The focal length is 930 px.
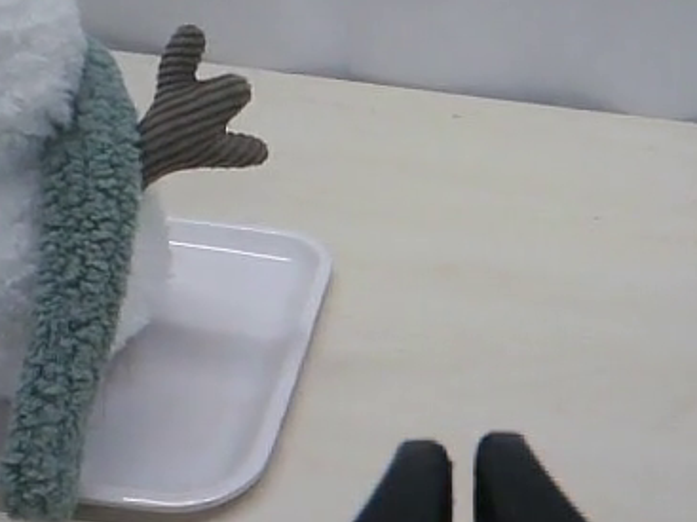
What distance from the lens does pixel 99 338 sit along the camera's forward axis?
325mm

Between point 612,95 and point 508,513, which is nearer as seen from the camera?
point 508,513

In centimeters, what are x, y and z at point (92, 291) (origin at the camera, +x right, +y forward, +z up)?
(-8.5, 32.3, -1.0)

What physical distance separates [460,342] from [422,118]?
25.4cm

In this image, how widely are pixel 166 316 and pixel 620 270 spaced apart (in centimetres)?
24.1

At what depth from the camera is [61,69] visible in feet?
1.079

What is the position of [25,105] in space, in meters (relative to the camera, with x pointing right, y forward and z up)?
(-0.105, 0.319, 0.051)

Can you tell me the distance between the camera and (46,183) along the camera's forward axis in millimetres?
332

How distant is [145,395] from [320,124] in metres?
0.287

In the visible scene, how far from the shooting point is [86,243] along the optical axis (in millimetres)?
323

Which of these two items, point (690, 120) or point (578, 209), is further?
point (690, 120)

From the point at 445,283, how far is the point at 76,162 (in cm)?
21.2

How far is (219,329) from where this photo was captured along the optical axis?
0.441 m

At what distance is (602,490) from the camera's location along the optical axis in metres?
0.366

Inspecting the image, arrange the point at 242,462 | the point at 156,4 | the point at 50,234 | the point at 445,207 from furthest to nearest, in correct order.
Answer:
the point at 156,4
the point at 445,207
the point at 242,462
the point at 50,234

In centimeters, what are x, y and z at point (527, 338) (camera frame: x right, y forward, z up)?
(8.6, 44.6, -3.8)

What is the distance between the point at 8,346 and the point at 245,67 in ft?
1.356

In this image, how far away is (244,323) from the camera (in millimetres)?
444

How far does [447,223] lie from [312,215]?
0.253 feet

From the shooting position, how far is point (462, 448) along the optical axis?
38.2 centimetres

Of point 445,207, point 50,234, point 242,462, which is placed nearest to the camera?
point 50,234

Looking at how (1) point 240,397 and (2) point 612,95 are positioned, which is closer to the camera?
(1) point 240,397

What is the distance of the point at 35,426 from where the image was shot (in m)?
0.311
